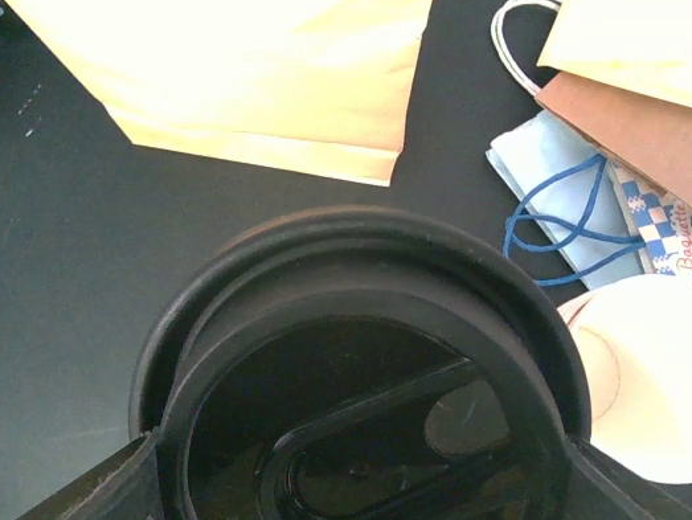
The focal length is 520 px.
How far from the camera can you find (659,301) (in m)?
0.23

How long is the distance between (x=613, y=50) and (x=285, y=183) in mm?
257

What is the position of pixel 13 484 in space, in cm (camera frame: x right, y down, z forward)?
(-23.9, 16.1, 36.0)

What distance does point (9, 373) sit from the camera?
0.38 metres

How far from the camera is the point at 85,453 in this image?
1.197 feet

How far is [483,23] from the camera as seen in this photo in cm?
43.9

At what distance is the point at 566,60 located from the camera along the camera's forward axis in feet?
1.28

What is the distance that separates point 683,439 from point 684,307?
57 mm

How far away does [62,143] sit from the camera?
0.42 meters

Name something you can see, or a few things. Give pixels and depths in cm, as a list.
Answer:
- takeout coffee [686, 379]: 22.3 cm

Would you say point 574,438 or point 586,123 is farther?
point 586,123

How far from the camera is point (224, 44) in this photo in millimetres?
258

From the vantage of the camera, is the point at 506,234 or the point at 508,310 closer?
the point at 508,310

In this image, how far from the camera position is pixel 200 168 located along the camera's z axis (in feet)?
1.35

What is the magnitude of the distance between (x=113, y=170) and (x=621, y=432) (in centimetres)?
38.9

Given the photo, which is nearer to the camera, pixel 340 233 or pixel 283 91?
pixel 340 233

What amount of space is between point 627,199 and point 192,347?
36.9 cm

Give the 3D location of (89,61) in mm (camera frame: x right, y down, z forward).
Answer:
(-147, -113, 297)
